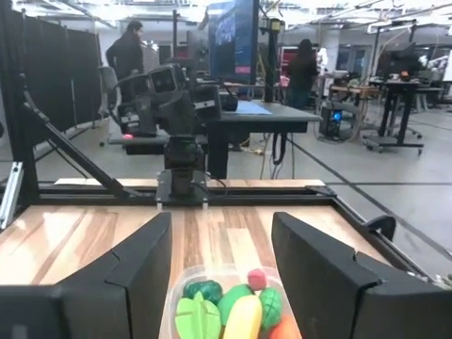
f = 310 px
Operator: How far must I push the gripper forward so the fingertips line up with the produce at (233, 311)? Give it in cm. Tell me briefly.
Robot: 16.1 centimeters from the fingertips.
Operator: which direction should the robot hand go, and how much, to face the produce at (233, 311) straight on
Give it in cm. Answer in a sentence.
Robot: Move the gripper 3.1 centimeters to the right and 20.2 centimeters down.
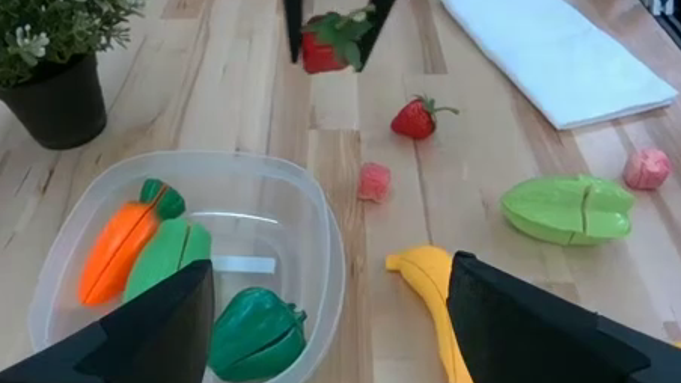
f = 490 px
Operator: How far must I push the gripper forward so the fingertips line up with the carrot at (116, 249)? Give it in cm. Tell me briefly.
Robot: 17.5 centimeters from the fingertips.
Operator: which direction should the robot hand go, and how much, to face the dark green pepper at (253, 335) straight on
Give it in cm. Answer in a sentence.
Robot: Move the gripper 2.5 centimeters to the left and 10.1 centimeters down.
